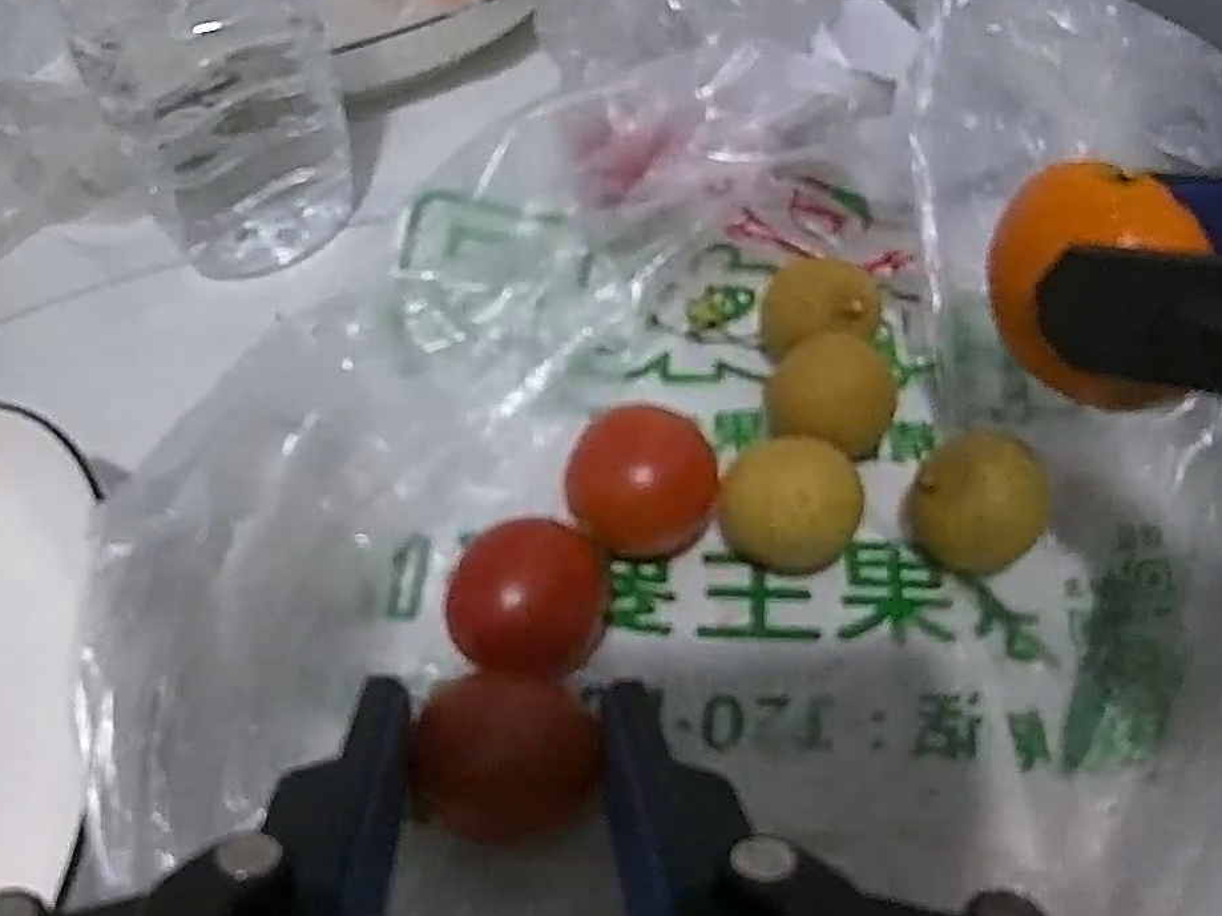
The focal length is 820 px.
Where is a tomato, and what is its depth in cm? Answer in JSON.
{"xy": [504, 758], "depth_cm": 10.8}
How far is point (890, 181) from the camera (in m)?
0.160
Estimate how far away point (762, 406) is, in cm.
16.6
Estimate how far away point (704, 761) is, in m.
0.125
